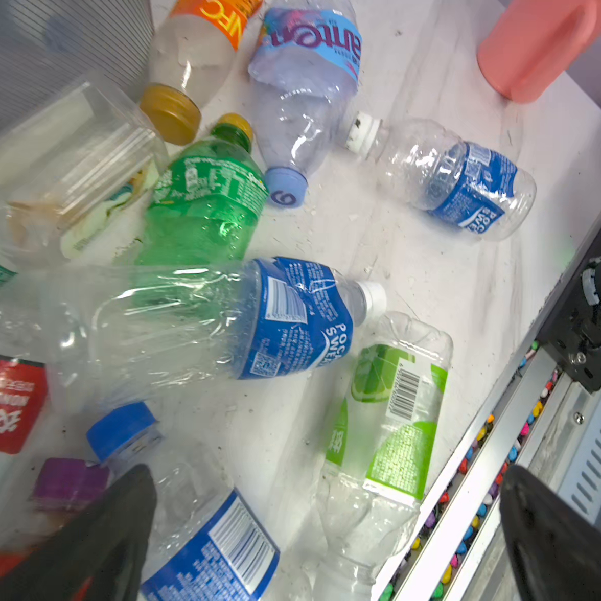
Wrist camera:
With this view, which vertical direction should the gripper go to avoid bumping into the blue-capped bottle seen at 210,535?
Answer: up
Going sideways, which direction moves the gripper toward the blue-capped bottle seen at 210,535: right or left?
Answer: left
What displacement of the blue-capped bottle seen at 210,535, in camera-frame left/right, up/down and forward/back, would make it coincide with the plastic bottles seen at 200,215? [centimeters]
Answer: 2.5cm to the left; 15.2cm up; 5.2cm forward
